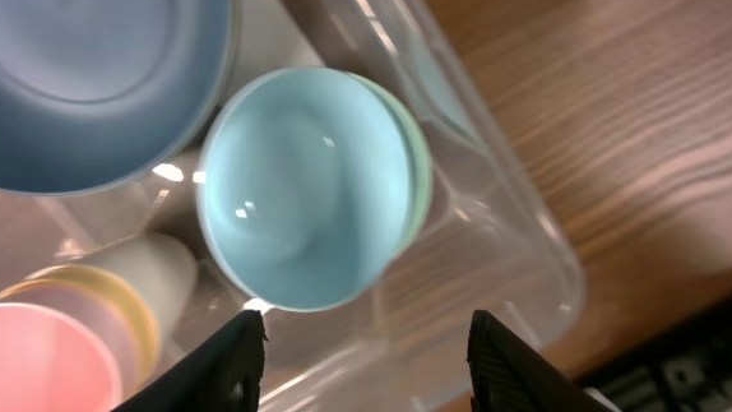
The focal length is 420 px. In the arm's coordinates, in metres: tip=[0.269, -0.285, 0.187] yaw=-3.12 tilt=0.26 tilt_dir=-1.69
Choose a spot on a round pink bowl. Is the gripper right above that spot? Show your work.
Round pink bowl: at (38, 362)
Where the gripper would land: (359, 197)
Offset right in the image ≈ -0.135 m
Offset up in the image ≈ -0.057 m
Image right, in the arm's axes = (cos(yaw), sin(yaw)) = (cos(-3.12), sin(-3.12)) = (-1.000, -0.022)
Image up, in the arm's axes = (-sin(yaw), cos(yaw)) = (0.022, -1.000)
Move = offset right * image right + offset up * image up = -0.135 * (-1.000, -0.022) + (-0.057) * (0.022, -1.000) = (0.134, 0.060) m
Target = tip + move = (0.269, -0.285) + (0.134, 0.060) = (0.403, -0.225) m
Length of the move = sqrt(0.134^2 + 0.060^2) = 0.147 m
Lined up (within 0.02 m)? 0.147 >= 0.02, so no
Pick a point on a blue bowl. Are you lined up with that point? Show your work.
Blue bowl: at (305, 190)
Where the gripper would land: (359, 197)
Offset right in the image ≈ -0.030 m
Offset up in the image ≈ 0.002 m
Image right, in the arm's axes = (cos(yaw), sin(yaw)) = (cos(-3.12), sin(-3.12)) = (-1.000, -0.022)
Image up, in the arm's axes = (-sin(yaw), cos(yaw)) = (0.022, -1.000)
Move = offset right * image right + offset up * image up = -0.030 * (-1.000, -0.022) + 0.002 * (0.022, -1.000) = (0.030, -0.001) m
Target = tip + move = (0.269, -0.285) + (0.030, -0.001) = (0.299, -0.286) m
Length of the move = sqrt(0.030^2 + (-0.001)^2) = 0.030 m
Lined up (within 0.02 m)? 0.030 >= 0.02, so no
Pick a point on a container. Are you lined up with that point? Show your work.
Container: at (366, 355)
Where the gripper would land: (359, 197)
Offset right in the image ≈ 0.007 m
Offset up in the image ≈ -0.142 m
Image right, in the arm's axes = (cos(yaw), sin(yaw)) = (cos(-3.12), sin(-3.12)) = (-1.000, -0.022)
Image up, in the arm's axes = (-sin(yaw), cos(yaw)) = (0.022, -1.000)
Move = offset right * image right + offset up * image up = 0.007 * (-1.000, -0.022) + (-0.142) * (0.022, -1.000) = (-0.010, 0.142) m
Target = tip + move = (0.269, -0.285) + (-0.010, 0.142) = (0.259, -0.143) m
Length of the move = sqrt((-0.010)^2 + 0.142^2) = 0.142 m
Lined up (within 0.02 m)? 0.142 >= 0.02, so no
